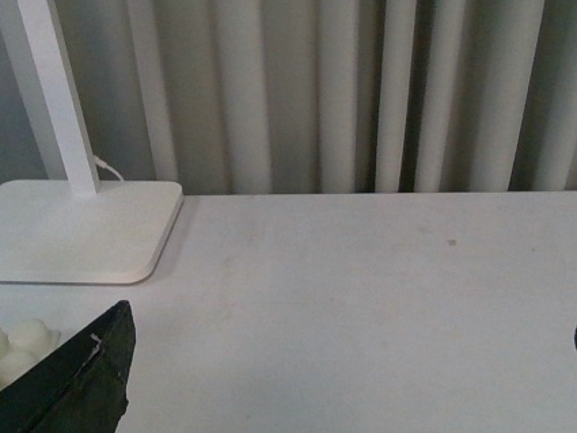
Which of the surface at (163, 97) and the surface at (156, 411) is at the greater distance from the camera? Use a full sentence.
When the surface at (163, 97) and the surface at (156, 411) are compared by camera distance, the farther is the surface at (163, 97).
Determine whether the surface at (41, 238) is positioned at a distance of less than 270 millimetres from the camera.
No.
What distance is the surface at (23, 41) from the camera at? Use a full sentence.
From the viewpoint of this photo, the surface at (23, 41) is 543 millimetres away.
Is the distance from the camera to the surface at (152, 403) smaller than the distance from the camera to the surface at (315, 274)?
Yes.
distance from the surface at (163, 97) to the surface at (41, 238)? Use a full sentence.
The 3D distance between the surface at (163, 97) and the surface at (41, 238) comes to 188 millimetres.
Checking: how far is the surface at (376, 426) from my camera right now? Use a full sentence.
Along the camera's viewing axis, the surface at (376, 426) is 347 millimetres out.
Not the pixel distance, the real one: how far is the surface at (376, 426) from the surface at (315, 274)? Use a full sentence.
A string stretched from the surface at (376, 426) to the surface at (315, 274) would measure 160 millimetres.
